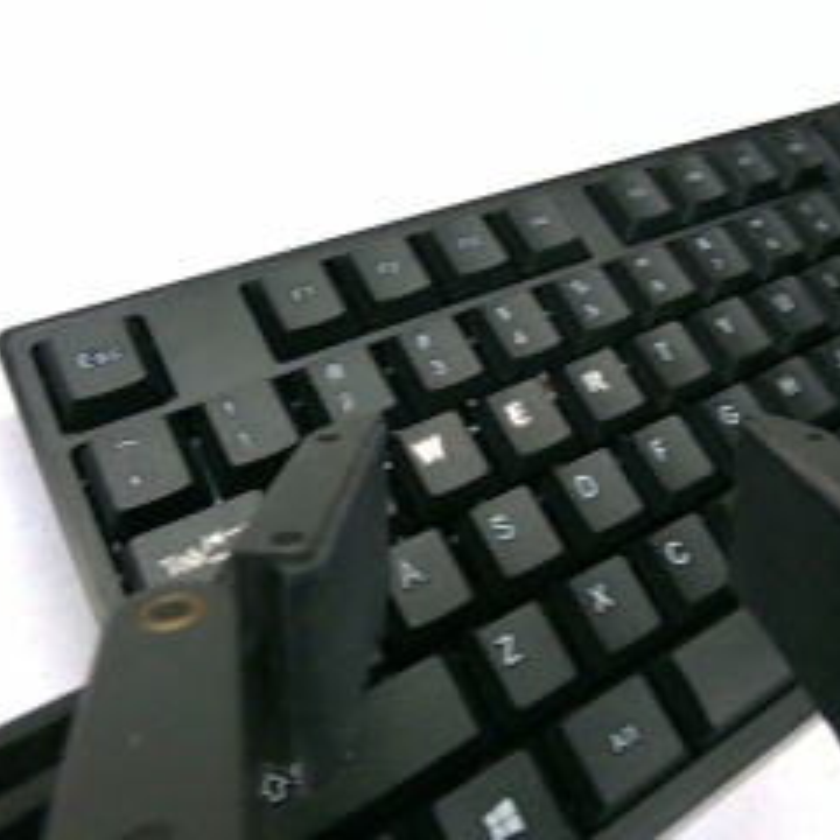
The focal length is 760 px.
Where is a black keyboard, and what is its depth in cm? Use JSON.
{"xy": [838, 271], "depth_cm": 18.8}
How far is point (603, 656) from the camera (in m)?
0.13
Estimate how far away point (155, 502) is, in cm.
12.4
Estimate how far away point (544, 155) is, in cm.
21.7
